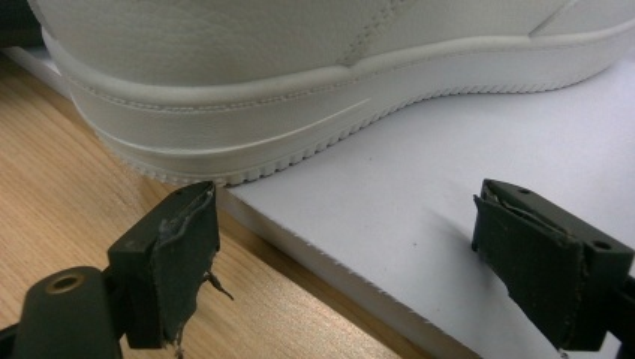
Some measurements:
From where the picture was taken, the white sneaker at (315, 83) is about 8.8 cm away.
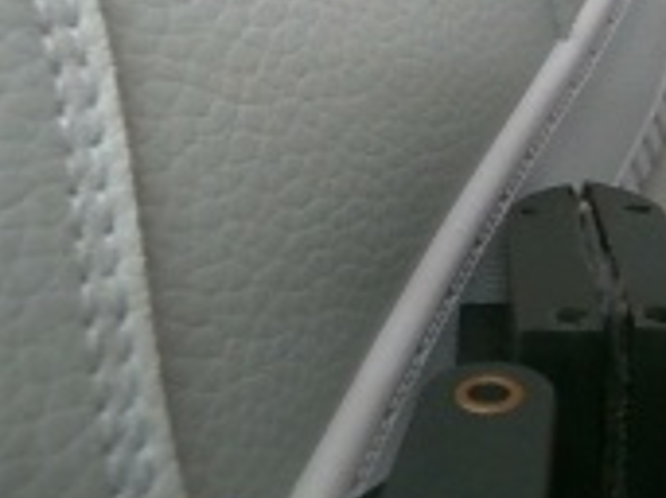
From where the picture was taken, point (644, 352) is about 7.3 cm away.
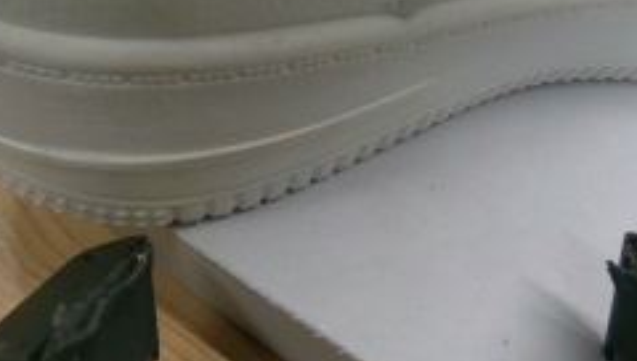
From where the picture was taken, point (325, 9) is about 8.4 cm away.
